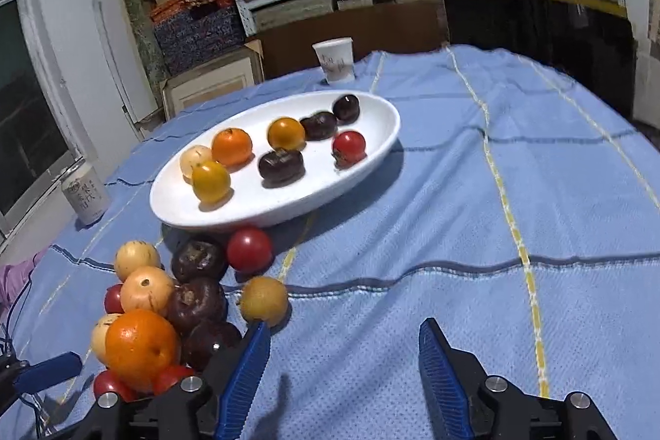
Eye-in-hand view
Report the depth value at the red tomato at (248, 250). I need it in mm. ~188 millimetres.
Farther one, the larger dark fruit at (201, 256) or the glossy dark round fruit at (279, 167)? The glossy dark round fruit.
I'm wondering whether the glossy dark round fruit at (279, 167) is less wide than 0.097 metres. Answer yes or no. Yes.
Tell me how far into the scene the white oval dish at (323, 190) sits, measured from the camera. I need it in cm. ~19.4 centimetres.
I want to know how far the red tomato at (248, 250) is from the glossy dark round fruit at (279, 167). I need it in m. ~0.092 metres.
